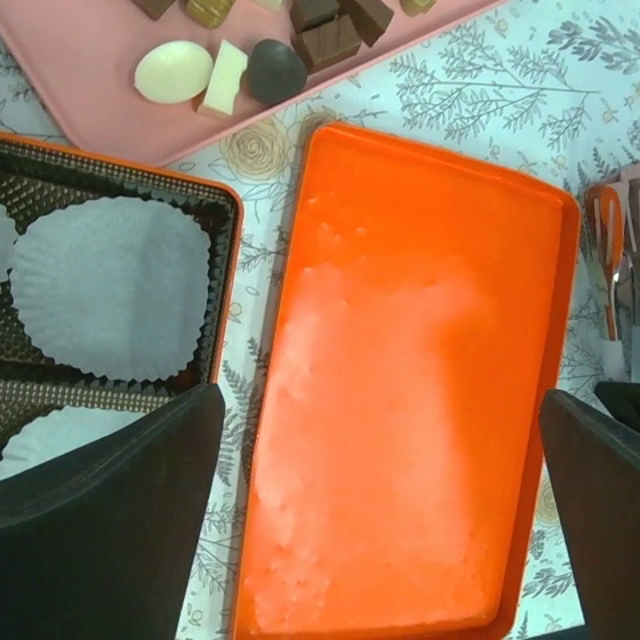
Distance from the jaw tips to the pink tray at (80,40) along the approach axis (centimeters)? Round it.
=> Approximately 21 centimeters.
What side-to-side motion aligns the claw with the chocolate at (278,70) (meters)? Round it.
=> Roughly 0.06 meters to the left for the chocolate at (278,70).
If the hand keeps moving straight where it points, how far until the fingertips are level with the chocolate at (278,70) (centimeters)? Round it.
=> Around 22 centimeters to go.
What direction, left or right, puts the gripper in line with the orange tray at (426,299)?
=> For the orange tray at (426,299), it's right.
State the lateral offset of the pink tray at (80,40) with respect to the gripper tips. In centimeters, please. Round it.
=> Looks like 15 centimeters to the left.
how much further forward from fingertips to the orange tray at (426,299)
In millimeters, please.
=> Approx. 174 millimeters.
